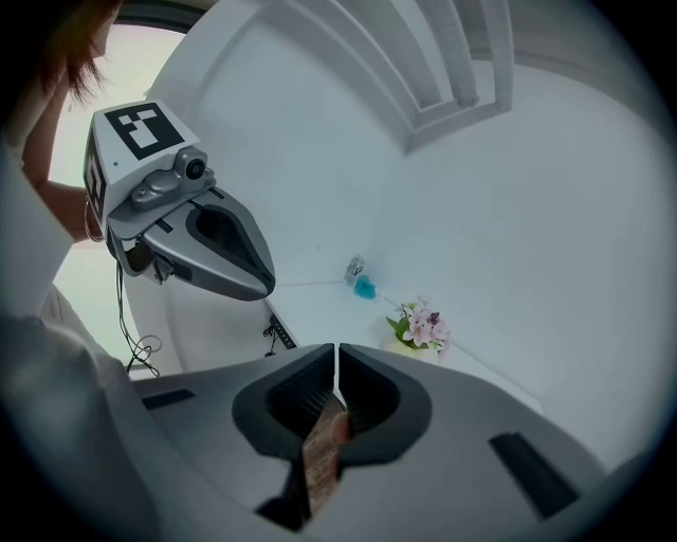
- the point at column 316, row 249 depth beyond the point at column 284, row 313: 20.3 cm
- point-to-point distance the point at column 420, row 164–the point at column 476, row 266: 60.4 cm
- depth to the point at column 406, row 244: 81.4 cm
- camera-nearest of the point at column 352, row 286 and the point at column 476, row 266: the point at column 476, row 266
- the point at column 420, row 164 z distance from camera: 73.1 cm
- the point at column 450, row 283 depth from viewpoint: 66.9 cm
